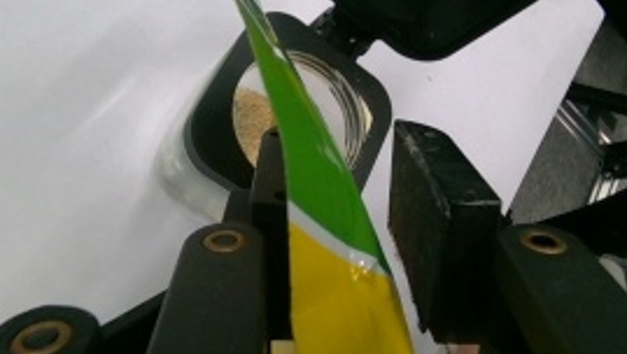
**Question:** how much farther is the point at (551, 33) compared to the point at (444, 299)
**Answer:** Roughly 0.318 meters farther from the camera.

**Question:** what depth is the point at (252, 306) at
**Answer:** Estimated at 0.062 meters.

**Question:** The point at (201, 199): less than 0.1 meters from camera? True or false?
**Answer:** false

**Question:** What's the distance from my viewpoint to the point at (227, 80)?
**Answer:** Estimated at 0.188 meters.

